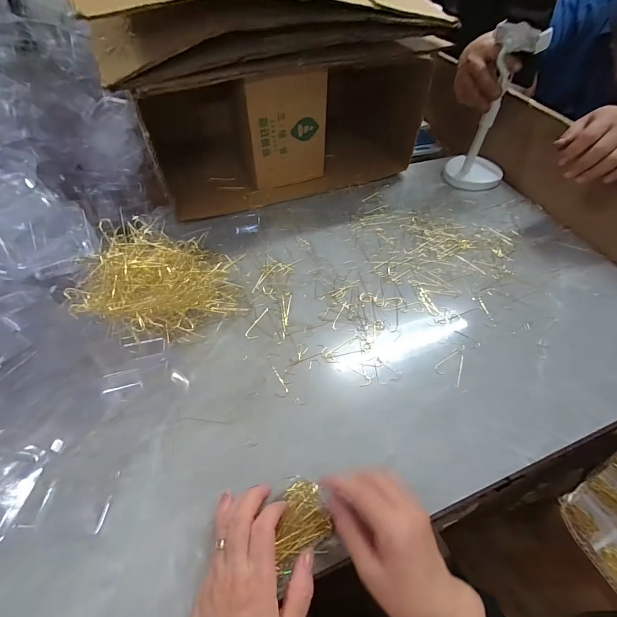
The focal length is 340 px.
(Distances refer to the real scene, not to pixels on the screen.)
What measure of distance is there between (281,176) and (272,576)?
0.631m

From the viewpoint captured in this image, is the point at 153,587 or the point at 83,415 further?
the point at 83,415

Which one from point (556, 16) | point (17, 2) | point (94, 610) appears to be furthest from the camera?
point (556, 16)

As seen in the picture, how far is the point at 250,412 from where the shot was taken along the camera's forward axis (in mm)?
395

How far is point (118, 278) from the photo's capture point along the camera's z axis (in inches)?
15.08

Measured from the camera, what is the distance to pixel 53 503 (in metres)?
0.332

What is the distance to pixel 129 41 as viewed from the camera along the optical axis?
451 millimetres

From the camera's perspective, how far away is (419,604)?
254mm

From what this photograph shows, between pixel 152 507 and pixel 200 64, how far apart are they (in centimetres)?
52.7

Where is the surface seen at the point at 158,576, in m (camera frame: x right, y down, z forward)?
(-0.133, 0.238, 0.298)

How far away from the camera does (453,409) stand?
1.326 ft

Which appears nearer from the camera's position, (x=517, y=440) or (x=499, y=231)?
(x=517, y=440)

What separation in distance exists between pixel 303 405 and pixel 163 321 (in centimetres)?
20.3

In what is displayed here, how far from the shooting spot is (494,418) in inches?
15.98

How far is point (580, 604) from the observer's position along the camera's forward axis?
0.416 m

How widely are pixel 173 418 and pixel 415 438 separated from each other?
27.9 cm

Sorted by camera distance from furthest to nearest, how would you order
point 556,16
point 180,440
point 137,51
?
point 556,16, point 137,51, point 180,440

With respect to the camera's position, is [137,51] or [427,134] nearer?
[137,51]

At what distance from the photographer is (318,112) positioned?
1.999 ft

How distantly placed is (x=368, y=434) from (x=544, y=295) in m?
0.392

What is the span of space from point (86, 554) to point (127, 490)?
5.6 cm

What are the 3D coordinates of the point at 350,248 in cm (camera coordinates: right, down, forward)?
(7.4, -10.5, 58.8)

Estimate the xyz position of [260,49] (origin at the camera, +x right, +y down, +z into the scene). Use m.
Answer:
(-0.063, -0.342, 0.442)
